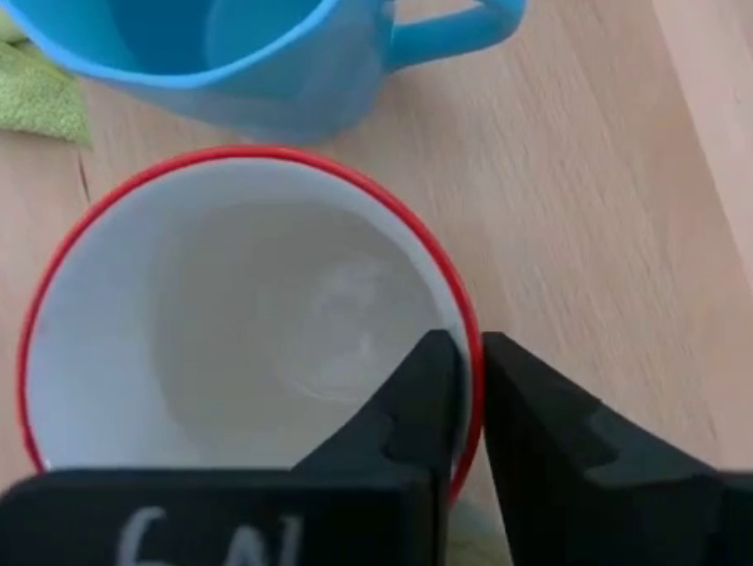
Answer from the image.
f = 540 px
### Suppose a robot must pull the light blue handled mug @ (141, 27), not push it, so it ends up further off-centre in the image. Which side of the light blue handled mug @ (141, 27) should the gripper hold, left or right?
left

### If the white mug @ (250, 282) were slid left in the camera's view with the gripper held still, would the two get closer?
no

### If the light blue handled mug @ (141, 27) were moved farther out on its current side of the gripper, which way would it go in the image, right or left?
left

